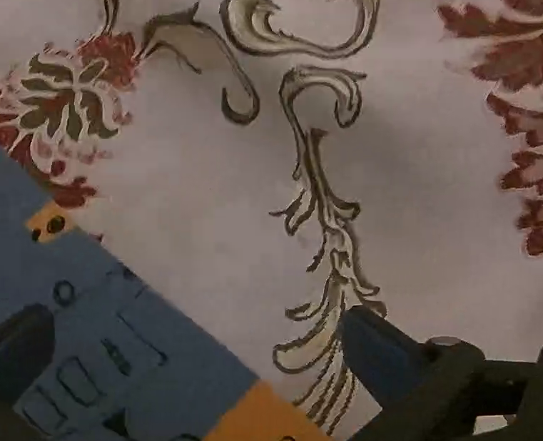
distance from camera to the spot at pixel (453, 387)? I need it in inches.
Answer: The camera is 3.0 in from the spot at pixel (453, 387).
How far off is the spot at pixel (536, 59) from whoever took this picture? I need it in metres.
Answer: Looks like 0.165 m.
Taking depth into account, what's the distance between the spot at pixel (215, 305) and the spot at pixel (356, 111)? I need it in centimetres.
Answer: I get 8.5 cm.
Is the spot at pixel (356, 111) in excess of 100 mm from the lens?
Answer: Yes
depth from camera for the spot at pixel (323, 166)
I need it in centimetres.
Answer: It's roughly 20.2 cm from the lens.
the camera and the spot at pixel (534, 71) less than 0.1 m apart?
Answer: No
